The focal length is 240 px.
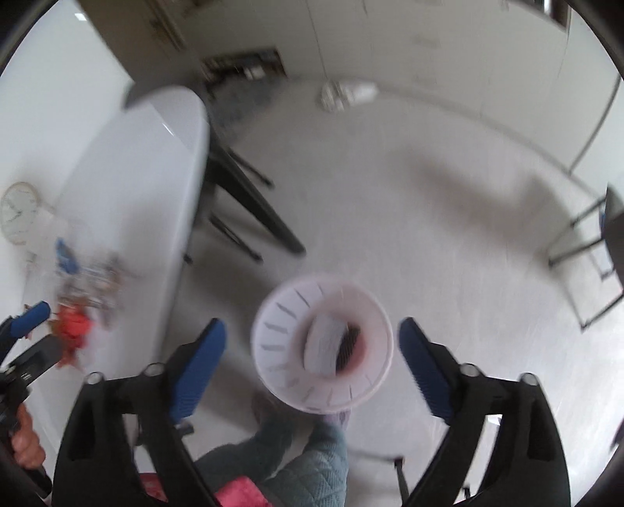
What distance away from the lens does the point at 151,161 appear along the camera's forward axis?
1.117ft

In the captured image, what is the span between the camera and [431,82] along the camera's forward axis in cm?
109.9

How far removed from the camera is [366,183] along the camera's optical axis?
3.613 ft

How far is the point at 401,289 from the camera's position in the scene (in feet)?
2.94

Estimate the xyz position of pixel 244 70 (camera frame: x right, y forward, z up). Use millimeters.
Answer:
(-654, 1789, 1830)

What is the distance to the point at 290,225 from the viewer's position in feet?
3.63

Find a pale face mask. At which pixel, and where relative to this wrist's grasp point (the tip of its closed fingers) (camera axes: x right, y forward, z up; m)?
(322, 345), offset (0.027, 0.455, -0.189)

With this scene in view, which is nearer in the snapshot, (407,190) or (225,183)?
(225,183)

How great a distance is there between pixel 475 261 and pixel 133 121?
136.3cm

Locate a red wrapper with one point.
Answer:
[74, 326]

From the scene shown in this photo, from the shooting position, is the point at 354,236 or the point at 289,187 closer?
the point at 354,236

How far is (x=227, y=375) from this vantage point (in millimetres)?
909

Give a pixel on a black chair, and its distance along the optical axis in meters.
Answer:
[250, 203], 0.643 meters

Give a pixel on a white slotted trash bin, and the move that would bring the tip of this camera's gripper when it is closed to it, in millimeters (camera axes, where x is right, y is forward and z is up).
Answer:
[281,335], offset (-65, 371, -135)

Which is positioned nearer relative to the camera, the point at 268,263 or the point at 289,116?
the point at 268,263

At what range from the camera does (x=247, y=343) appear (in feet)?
3.11

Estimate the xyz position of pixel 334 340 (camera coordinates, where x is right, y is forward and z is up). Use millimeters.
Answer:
(58, 587, -212)

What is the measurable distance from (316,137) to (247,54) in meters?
1.35

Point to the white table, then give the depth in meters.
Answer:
(148, 172), 0.329 meters

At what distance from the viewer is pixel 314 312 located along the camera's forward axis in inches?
22.66

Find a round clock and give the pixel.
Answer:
(18,213)

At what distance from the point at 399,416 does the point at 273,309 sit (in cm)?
70.0

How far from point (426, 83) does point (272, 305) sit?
162.0 centimetres
